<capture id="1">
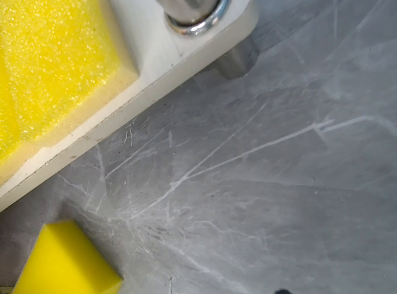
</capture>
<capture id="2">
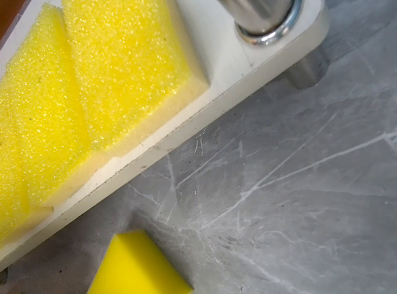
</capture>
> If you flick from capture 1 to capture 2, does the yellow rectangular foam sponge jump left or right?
right
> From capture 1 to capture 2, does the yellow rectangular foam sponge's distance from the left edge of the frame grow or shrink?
grow
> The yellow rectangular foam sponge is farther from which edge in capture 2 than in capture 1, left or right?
left
